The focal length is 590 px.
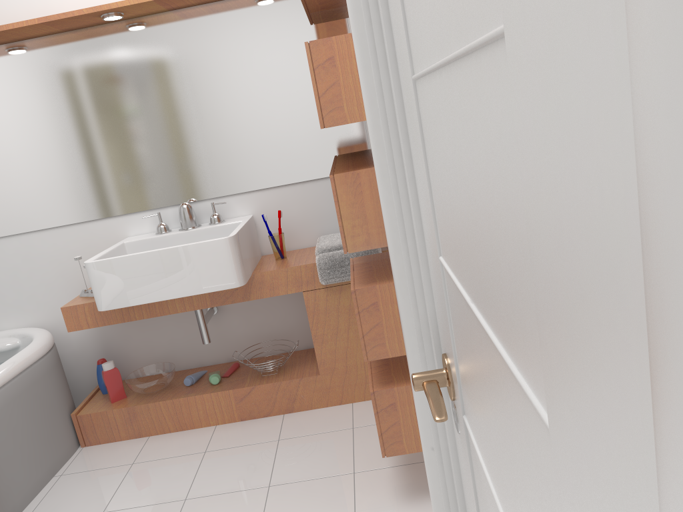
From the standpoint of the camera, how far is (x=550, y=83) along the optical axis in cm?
22

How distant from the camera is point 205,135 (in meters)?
2.87

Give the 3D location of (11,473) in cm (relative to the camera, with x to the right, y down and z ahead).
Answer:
(-134, 88, 240)

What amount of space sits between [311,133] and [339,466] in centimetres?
153

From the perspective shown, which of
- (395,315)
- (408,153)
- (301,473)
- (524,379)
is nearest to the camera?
(524,379)

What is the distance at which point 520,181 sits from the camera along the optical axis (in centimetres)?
30

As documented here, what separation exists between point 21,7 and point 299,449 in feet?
7.51

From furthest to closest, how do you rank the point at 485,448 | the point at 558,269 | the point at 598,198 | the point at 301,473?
the point at 301,473 > the point at 485,448 > the point at 558,269 > the point at 598,198

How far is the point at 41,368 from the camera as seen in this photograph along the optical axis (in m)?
2.69

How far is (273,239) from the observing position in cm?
281

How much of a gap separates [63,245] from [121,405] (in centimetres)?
87

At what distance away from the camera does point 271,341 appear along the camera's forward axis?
3.13 metres

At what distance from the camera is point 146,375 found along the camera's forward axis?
3.06m

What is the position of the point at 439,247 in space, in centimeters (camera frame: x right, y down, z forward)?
(12, -1, 70)

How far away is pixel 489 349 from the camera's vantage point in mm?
483

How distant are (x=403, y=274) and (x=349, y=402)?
200cm

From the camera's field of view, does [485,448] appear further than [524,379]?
Yes

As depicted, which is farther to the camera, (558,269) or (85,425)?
(85,425)

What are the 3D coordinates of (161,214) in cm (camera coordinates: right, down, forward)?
(-91, -21, 297)

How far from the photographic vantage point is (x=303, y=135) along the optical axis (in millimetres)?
2868

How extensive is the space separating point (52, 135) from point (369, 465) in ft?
7.03

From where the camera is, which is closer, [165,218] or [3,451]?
[3,451]

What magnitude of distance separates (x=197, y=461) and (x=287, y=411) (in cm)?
47
